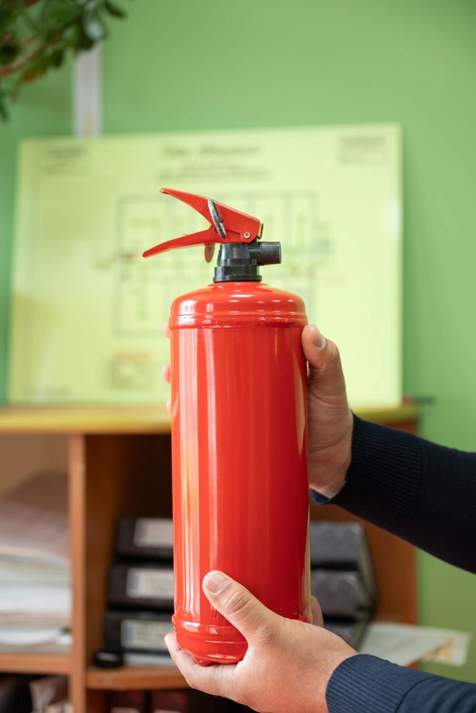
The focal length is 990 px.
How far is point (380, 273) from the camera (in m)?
1.550
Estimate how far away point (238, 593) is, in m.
0.803
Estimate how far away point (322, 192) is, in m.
1.594
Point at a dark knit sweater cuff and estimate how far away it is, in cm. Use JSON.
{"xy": [381, 475], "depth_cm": 100.6}
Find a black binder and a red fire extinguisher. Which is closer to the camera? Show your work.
Black binder: pixel (137, 631), depth: about 129.4 cm
Red fire extinguisher: pixel (236, 434), depth: about 82.8 cm
Compare the depths: 82.8 < 129.4
Closer: red fire extinguisher
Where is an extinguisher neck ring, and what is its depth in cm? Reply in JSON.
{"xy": [245, 261], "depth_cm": 87.4}
